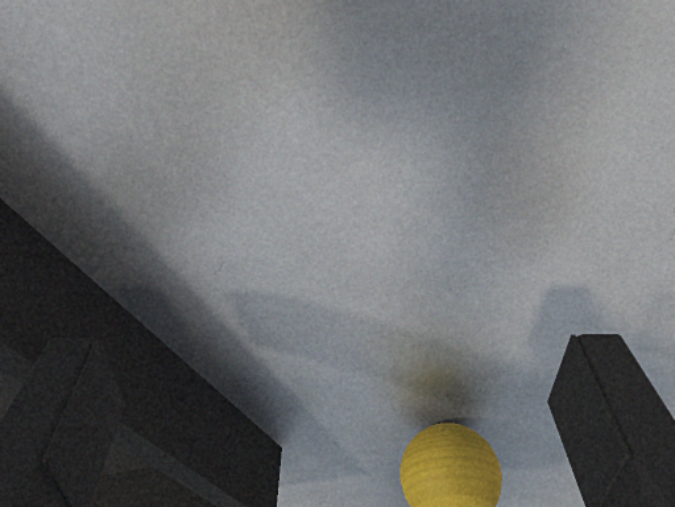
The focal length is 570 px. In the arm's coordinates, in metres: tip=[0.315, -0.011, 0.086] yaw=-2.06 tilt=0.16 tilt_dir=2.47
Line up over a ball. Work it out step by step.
Ball: at (450, 469)
Spot straight below the gripper: (338, 277)
Gap right in the picture ≈ 0.028 m
Gap up in the picture ≈ -0.053 m
Picture right, in the arm's axes = (cos(yaw), sin(yaw)) = (cos(-2.06), sin(-2.06)) = (-0.470, -0.883)
Picture up, in the arm's axes = (-sin(yaw), cos(yaw)) = (0.883, -0.470)
Move = gap right * picture right + gap up * picture up = 0.028 * (-0.470, -0.883) + (-0.053) * (0.883, -0.470) = (-0.060, 0.000) m
Target = tip + move = (0.315, -0.011) + (-0.060, 0.000) = (0.255, -0.011) m
Length of the move = sqrt((-0.060)^2 + 0.000^2) = 0.060 m
Already lined up (within 0.02 m)? 0.060 >= 0.02, so no
